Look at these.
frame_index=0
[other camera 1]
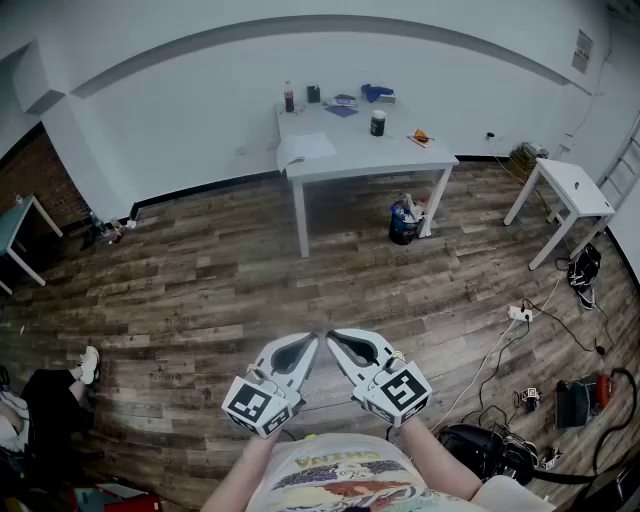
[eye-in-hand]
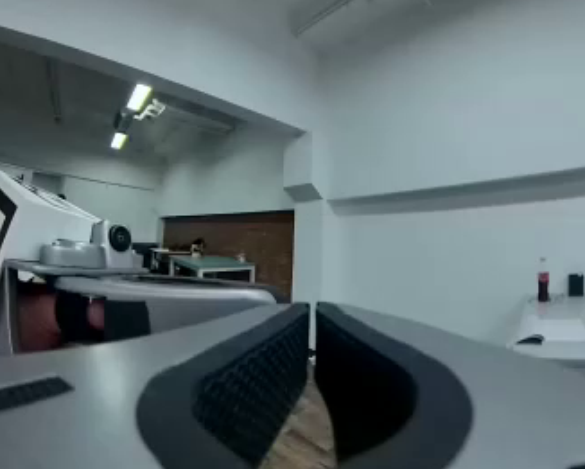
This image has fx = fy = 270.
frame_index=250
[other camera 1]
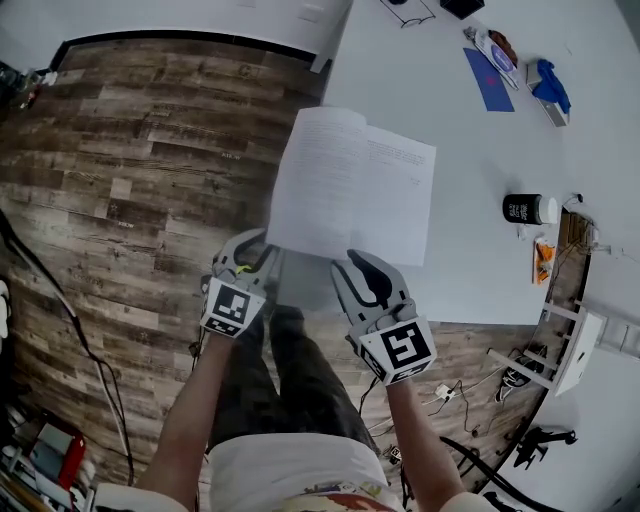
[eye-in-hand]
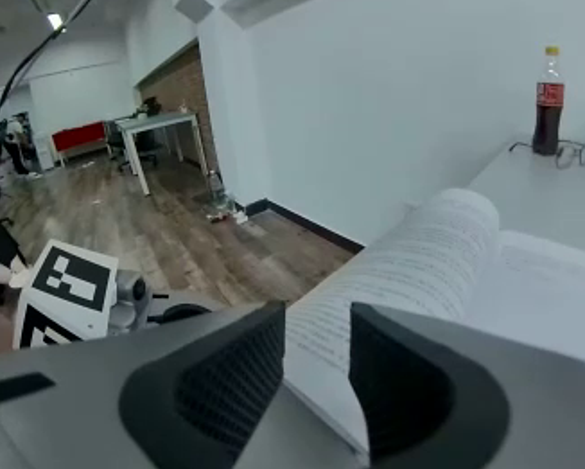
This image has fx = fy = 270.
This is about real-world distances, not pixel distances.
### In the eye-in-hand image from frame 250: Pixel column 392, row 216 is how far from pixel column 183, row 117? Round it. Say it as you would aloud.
Two hundred sixty centimetres.

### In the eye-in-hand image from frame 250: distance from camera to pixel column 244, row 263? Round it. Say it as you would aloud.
One hundred sixty-five centimetres.

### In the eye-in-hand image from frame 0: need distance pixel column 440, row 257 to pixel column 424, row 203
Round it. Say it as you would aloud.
Forty-three centimetres.

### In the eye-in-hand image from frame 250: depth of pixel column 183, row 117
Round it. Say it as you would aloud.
Two hundred seventy-five centimetres.

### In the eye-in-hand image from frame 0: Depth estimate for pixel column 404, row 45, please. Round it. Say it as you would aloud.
One hundred eighty-five centimetres.

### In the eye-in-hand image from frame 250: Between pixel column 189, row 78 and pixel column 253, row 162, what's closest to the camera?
Pixel column 253, row 162.

